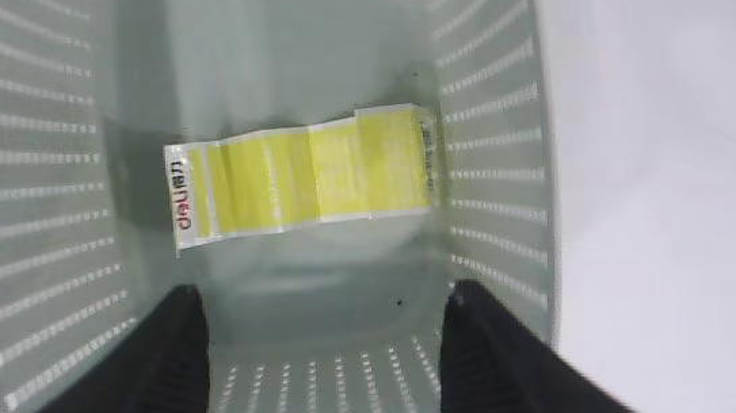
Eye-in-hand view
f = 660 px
What's the straight-line gap from fingertip to the yellow waste paper at (x=304, y=183) (centimetres)? Number only.
Answer: 13
